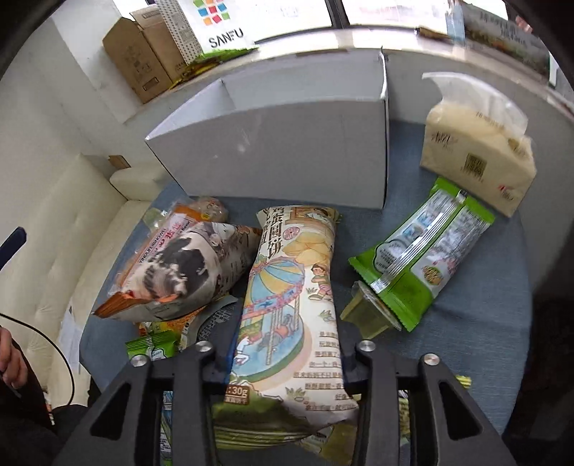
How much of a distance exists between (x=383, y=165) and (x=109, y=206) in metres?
1.349

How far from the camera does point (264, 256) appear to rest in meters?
0.130

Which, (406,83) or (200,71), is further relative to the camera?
(200,71)

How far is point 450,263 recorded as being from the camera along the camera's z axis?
0.140m

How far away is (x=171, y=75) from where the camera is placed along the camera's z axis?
506 mm

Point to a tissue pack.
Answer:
(477, 154)

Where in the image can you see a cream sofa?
[54,251]

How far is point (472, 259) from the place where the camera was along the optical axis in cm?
14.6

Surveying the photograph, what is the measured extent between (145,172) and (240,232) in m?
0.872

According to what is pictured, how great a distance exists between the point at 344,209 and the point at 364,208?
2.1 centimetres

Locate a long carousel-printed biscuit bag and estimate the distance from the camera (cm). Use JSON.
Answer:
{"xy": [291, 298], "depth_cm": 9.9}

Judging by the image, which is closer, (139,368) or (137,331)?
(139,368)

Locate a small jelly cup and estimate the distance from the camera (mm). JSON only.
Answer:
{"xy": [370, 315], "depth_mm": 132}

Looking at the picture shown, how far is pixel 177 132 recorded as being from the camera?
0.198m

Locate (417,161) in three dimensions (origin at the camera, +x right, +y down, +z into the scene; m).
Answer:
(0.167, -0.108, 0.222)

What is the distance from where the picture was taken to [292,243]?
133 millimetres

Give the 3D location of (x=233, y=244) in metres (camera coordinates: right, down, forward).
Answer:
(-0.036, -0.003, 0.159)

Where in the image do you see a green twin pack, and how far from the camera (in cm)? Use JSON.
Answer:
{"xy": [423, 258], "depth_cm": 14.9}

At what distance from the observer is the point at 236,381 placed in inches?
2.63

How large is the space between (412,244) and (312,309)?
11.8 centimetres

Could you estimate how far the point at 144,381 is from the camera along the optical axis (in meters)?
0.053

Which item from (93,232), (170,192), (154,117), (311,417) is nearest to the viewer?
(311,417)
